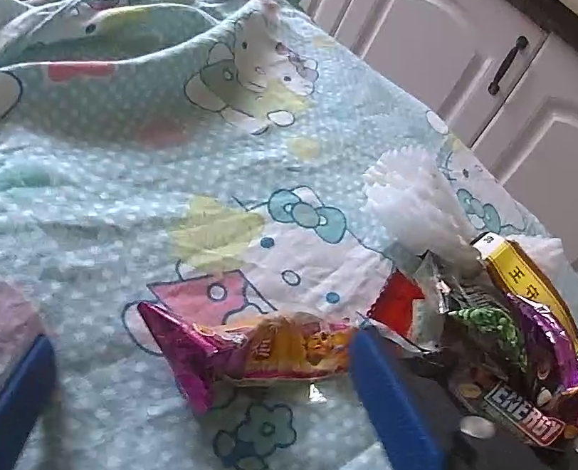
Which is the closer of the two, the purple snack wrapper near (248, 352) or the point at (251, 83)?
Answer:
the purple snack wrapper near (248, 352)
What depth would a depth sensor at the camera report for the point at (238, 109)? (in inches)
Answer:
9.5 inches
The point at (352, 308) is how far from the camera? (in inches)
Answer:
7.2 inches
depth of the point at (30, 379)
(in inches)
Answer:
3.4 inches
